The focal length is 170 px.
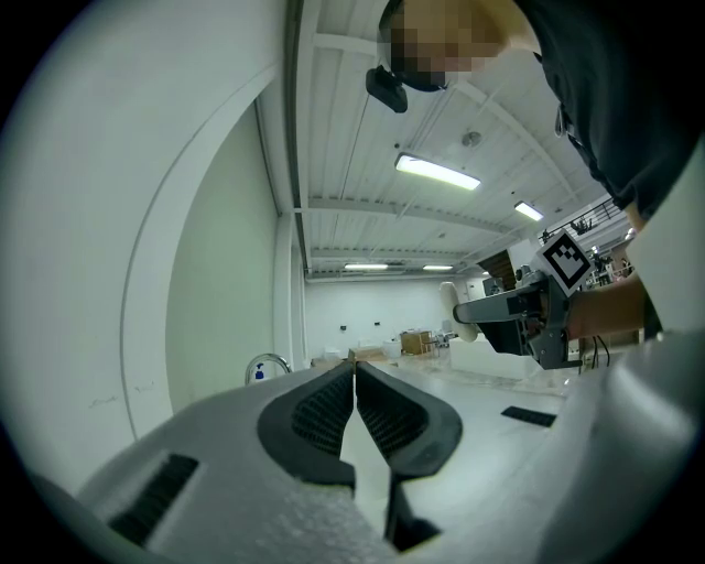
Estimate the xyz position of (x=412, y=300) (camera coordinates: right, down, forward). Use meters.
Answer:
(2.160, 0.736, 5.666)

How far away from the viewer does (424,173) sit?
65.06 inches

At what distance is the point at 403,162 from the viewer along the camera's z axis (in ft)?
4.970

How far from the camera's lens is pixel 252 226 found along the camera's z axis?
1.165 m

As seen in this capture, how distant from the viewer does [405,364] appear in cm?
426.3

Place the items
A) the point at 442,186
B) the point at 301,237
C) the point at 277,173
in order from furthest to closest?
1. the point at 301,237
2. the point at 442,186
3. the point at 277,173

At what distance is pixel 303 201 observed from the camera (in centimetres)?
219.9

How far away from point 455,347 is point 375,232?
3.117 metres

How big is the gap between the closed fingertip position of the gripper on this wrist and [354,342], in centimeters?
553.7

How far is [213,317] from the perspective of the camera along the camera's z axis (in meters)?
0.588

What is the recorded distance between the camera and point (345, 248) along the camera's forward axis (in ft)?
14.784

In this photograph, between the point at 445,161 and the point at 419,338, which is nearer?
the point at 445,161

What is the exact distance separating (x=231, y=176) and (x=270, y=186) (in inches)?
42.85

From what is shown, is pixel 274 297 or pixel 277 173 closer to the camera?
pixel 277 173

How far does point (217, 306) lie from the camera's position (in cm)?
63.8

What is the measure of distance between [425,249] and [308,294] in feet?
13.316

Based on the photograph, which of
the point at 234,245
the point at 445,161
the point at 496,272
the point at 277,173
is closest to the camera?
the point at 234,245

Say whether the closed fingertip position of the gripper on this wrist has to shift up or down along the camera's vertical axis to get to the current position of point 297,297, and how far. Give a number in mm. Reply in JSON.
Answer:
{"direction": "down", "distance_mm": 301}

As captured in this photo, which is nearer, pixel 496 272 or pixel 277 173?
pixel 277 173

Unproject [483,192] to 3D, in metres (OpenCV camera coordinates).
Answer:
(2.438, -1.625, 2.392)

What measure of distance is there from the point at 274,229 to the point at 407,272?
184.56 inches

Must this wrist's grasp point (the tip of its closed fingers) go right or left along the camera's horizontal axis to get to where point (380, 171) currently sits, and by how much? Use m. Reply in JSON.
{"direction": "right", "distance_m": 0.396}

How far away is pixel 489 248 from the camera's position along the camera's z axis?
15.422 feet

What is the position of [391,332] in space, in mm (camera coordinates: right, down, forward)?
(1360, 1799, 5428)

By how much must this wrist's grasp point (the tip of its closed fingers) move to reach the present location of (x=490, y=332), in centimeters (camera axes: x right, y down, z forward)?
(18.4, 1.9, 7.4)

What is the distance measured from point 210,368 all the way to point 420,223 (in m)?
3.949

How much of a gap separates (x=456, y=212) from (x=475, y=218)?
75.9cm
